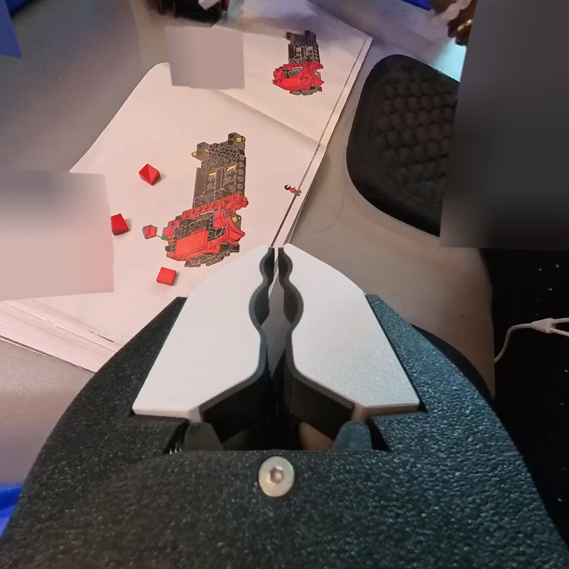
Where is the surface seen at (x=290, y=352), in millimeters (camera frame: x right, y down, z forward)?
(1, 17, 78)

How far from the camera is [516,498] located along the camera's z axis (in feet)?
0.175

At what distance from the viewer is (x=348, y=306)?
0.093 metres

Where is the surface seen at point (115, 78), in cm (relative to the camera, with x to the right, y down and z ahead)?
(-11.5, -14.0, 19.3)

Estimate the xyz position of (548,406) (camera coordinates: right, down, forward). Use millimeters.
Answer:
(143, 65, 170)

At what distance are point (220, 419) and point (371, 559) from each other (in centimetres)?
3.7

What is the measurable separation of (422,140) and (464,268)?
106 mm

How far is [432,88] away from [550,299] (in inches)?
8.03

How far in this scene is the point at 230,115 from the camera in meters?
0.203

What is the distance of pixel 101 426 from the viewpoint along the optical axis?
0.062 metres

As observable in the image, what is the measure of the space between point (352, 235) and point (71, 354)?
17.2 cm

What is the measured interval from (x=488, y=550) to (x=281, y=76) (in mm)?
288

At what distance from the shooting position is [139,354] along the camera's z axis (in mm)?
77

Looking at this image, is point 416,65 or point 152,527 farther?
point 416,65

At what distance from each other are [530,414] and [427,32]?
403 mm

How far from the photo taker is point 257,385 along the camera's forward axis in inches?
2.82

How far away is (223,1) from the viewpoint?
0.232 metres

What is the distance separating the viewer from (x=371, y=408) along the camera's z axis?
0.215 feet

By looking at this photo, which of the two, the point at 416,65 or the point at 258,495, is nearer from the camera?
the point at 258,495

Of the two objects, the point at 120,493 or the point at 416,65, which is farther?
the point at 416,65

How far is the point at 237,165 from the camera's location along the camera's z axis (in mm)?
189
